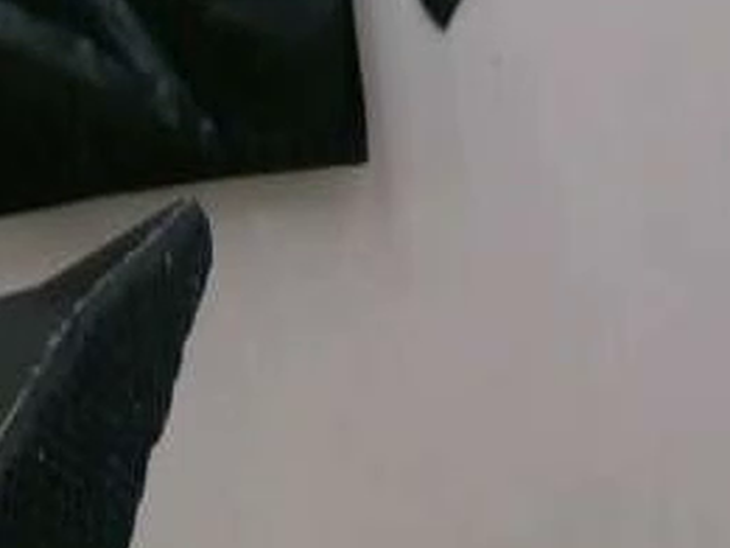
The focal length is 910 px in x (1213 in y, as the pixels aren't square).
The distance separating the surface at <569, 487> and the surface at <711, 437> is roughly 0.109 m.
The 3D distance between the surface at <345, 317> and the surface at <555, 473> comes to 0.178 m.
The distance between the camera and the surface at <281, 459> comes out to 0.698 m.
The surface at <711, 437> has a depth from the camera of 0.641 m.
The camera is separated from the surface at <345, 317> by 0.657 m.
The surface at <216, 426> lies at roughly 0.698 m from the camera.
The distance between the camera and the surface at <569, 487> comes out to 0.670 m.
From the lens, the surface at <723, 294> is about 0.609 m away.
